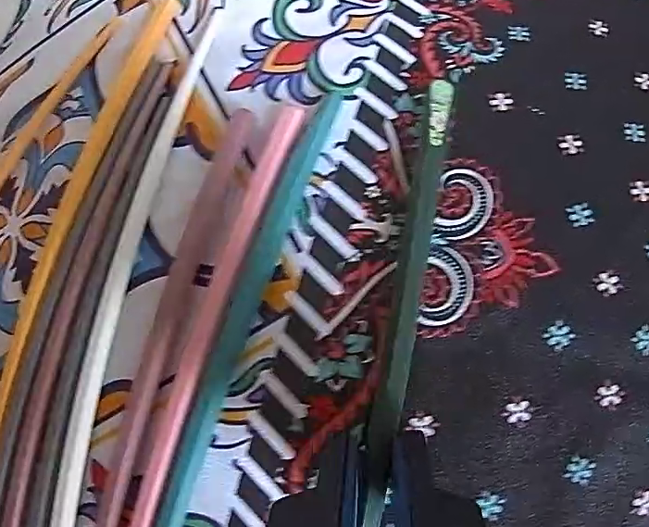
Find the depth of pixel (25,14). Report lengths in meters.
about 0.198 meters
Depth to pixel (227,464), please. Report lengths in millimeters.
about 129 millimeters
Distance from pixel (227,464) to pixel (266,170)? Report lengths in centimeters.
about 7.4 centimeters
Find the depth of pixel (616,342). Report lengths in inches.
about 4.8 inches
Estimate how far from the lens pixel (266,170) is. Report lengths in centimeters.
about 14.7 centimeters
